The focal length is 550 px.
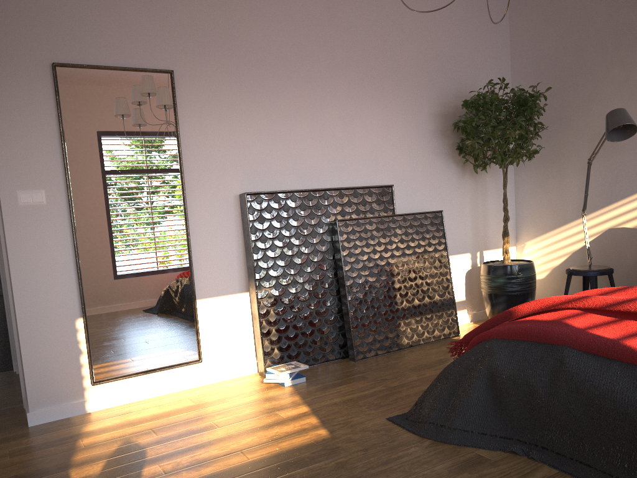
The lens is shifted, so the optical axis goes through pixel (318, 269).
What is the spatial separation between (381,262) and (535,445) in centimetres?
198

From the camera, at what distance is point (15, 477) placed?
2488 millimetres

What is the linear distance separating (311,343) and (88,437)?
1571 millimetres

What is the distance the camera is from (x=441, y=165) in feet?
15.1

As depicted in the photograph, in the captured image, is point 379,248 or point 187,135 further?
point 379,248

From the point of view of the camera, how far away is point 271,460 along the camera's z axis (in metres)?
2.47

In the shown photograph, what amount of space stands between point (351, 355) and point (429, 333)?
2.36ft

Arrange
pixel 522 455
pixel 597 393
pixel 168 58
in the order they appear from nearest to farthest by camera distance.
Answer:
1. pixel 597 393
2. pixel 522 455
3. pixel 168 58

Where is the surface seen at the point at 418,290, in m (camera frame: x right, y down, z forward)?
(0.78, 0.16, 4.25)

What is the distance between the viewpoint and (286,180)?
388 centimetres

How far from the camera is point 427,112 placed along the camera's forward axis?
4500 mm

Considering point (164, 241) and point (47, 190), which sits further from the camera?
point (164, 241)

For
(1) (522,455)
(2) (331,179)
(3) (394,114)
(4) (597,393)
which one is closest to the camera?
(4) (597,393)

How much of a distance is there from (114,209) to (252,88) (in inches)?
48.2

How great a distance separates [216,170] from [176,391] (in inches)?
57.3

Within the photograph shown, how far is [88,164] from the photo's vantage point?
319 cm

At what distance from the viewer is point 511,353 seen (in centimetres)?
246

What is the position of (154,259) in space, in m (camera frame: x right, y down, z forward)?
(-1.02, -0.06, 3.42)

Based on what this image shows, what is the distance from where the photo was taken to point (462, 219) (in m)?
4.78

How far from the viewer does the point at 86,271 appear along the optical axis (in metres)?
3.22

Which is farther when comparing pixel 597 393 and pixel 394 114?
pixel 394 114

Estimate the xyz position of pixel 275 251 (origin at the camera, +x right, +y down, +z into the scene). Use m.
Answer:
(-0.29, -0.12, 3.75)

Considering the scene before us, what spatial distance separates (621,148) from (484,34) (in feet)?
5.01
